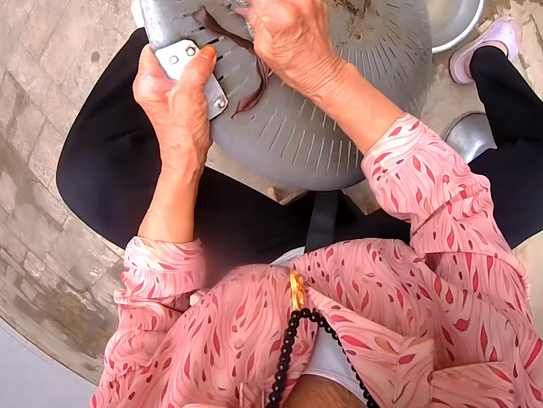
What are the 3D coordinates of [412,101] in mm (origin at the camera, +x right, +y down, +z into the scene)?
(228, -159, 430)

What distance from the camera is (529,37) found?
1.523 ft

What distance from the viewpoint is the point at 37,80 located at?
0.58 metres

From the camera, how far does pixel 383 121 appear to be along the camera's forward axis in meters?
0.24

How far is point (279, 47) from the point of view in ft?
0.72

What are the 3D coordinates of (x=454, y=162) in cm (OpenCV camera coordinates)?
(16.7, -3.3, 23.8)

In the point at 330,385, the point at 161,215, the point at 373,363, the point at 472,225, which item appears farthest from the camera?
the point at 161,215

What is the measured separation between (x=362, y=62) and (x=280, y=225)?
0.856 feet

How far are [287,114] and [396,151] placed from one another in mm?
117

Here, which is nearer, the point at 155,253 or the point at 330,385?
the point at 330,385

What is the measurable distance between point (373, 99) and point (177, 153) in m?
0.18

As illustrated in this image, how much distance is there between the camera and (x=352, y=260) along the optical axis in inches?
10.94

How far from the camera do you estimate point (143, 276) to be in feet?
0.92

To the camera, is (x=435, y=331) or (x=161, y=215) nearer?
(x=435, y=331)

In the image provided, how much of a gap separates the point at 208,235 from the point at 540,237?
1.21 m

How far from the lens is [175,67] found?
0.745 ft

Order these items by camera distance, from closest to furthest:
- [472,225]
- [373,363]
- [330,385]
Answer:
[373,363] < [330,385] < [472,225]

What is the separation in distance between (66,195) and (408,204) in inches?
13.28

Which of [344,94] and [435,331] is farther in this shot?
[344,94]

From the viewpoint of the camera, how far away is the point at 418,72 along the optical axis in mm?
424

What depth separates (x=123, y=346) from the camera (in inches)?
9.10

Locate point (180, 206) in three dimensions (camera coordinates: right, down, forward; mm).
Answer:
(-82, 3, 265)

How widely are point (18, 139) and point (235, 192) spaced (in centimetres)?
81.5
